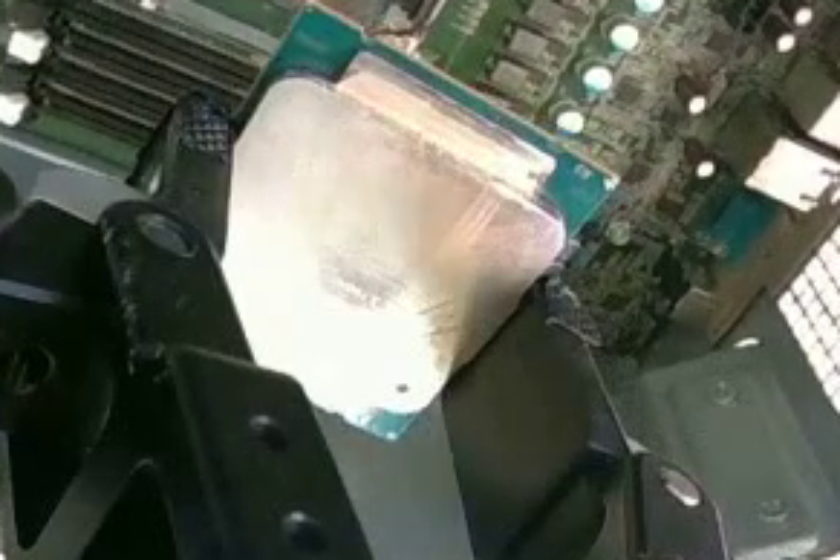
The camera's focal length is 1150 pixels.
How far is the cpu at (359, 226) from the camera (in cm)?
15.1
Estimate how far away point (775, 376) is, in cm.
31.6
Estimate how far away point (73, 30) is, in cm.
32.3
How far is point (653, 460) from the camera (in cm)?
12.1
